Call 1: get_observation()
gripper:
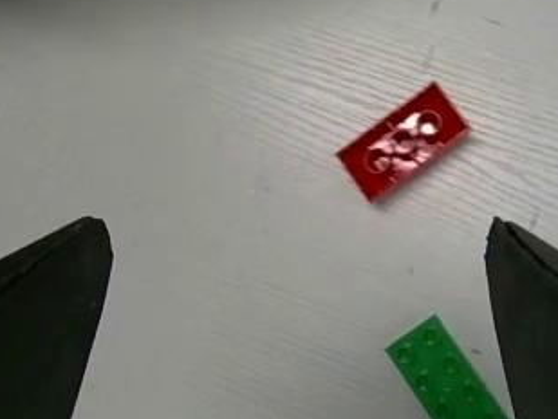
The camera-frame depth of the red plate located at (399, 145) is 35.8 cm.
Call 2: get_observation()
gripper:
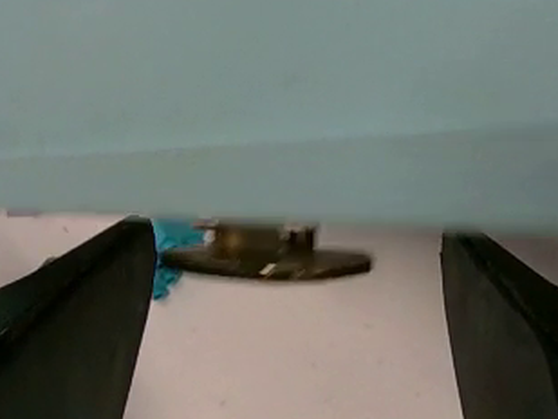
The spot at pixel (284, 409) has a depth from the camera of 39.9 cm.
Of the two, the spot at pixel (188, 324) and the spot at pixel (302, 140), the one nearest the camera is the spot at pixel (302, 140).
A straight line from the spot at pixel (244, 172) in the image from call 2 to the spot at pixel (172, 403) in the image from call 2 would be 41.2 cm long.
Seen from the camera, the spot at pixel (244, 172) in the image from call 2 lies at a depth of 8.1 cm.
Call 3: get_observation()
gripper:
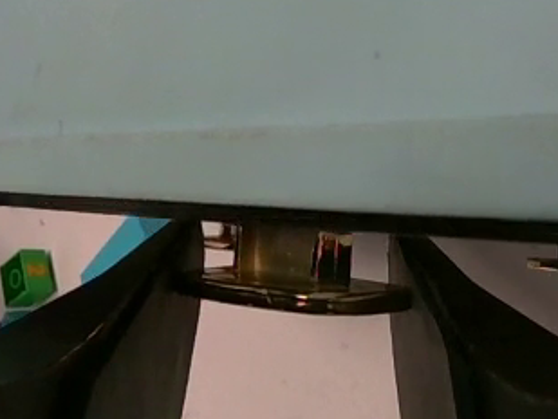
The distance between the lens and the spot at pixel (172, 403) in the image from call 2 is 46.7 cm.
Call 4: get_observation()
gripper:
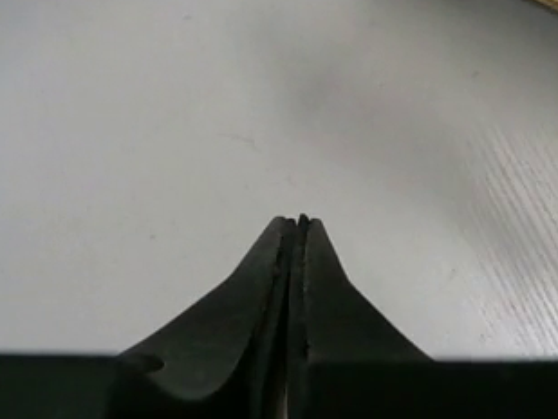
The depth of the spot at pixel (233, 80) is 43.3 cm.
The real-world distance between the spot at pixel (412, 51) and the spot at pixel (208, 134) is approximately 13.1 cm.
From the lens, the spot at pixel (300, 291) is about 10.2 cm away.
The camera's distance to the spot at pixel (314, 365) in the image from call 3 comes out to 36.0 cm.
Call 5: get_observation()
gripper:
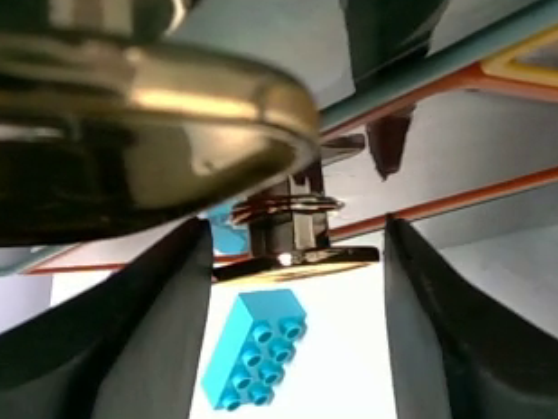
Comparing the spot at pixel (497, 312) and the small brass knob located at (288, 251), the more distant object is the small brass knob located at (288, 251).
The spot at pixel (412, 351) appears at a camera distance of 9.9 cm.
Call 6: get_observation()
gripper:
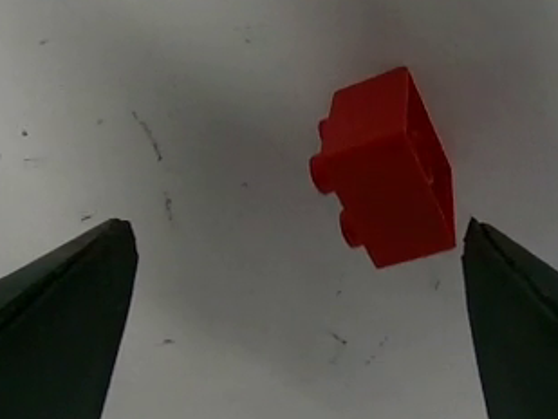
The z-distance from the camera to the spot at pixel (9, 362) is 9.6 cm.
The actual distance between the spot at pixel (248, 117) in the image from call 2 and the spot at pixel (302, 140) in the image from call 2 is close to 0.9 cm.
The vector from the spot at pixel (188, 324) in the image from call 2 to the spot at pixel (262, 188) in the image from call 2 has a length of 38.6 cm.
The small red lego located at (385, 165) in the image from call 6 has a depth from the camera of 14.3 cm.
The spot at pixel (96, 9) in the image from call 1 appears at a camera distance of 42.9 cm.
